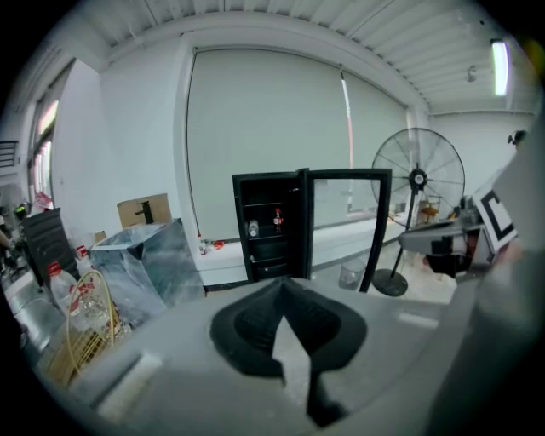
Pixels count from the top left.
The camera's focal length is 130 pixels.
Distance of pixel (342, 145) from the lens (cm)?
129.7 cm
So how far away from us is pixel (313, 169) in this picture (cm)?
129.9 cm
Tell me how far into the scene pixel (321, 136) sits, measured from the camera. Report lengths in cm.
121.4 cm
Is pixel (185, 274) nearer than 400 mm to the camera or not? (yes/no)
No
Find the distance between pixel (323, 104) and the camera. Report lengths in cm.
110.5 cm
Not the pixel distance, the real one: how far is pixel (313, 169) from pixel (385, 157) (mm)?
698 mm
